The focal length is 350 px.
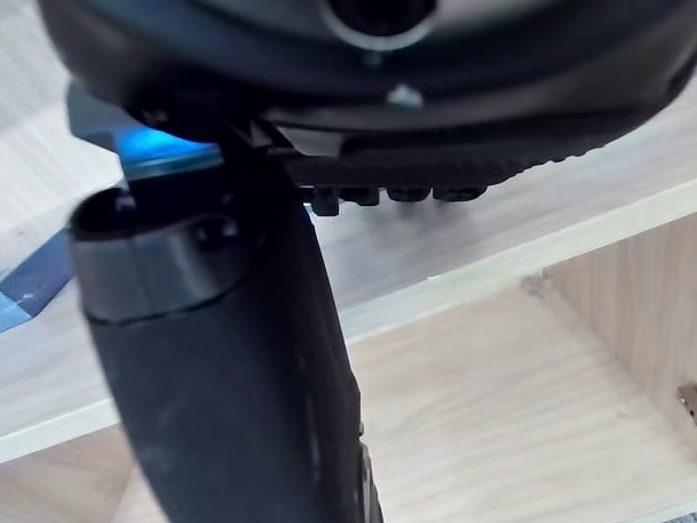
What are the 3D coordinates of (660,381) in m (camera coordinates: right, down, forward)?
(0.294, 0.113, 0.316)

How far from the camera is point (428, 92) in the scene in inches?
1.84

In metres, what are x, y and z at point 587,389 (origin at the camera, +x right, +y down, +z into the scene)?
(0.273, 0.146, 0.387)

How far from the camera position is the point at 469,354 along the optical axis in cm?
46.4

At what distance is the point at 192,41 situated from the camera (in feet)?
0.137

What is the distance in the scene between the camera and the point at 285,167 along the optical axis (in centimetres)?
7.0

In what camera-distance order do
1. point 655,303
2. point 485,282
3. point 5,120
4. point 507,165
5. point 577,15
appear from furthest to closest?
point 5,120 > point 655,303 > point 485,282 > point 507,165 > point 577,15

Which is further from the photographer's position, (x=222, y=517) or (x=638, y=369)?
(x=638, y=369)

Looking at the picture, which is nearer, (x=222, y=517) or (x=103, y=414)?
(x=222, y=517)

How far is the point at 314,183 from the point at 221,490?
61mm

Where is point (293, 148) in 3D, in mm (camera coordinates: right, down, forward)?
(-10, -20, 62)

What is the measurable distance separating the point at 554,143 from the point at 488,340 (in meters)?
0.456

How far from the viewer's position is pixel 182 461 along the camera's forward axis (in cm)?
5.0

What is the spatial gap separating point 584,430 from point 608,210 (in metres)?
0.365

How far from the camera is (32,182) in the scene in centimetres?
41.4

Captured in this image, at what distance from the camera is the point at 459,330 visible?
0.486 metres

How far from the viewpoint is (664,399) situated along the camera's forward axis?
12.67 inches

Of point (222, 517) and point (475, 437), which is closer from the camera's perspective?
point (222, 517)

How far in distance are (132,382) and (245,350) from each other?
0.016 metres

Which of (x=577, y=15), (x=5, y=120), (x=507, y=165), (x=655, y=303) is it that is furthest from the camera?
(x=5, y=120)

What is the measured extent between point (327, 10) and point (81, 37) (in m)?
0.032

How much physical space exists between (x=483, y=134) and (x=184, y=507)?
74 millimetres

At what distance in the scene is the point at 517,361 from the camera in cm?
43.7
